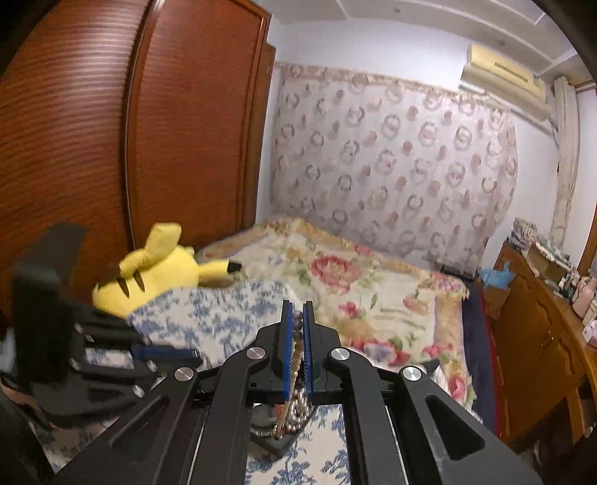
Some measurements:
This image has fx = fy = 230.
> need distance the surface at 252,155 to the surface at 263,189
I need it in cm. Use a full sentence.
In the real scene, the surface at 252,155 and the surface at 263,189 are separated by 95 cm, point to point.
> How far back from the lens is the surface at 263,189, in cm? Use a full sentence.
In camera coordinates, the surface at 263,189 has a depth of 232 cm.
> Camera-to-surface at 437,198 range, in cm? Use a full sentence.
By my estimate, the surface at 437,198 is 165 cm from the camera.
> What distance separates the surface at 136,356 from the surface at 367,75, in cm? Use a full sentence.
The surface at 367,75 lies at a distance from the surface at 136,356 of about 223 cm.
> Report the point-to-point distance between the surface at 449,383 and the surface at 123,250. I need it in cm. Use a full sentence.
Going straight from the surface at 449,383 to the surface at 123,250 covers 134 cm.
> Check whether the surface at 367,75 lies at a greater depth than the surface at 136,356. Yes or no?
yes
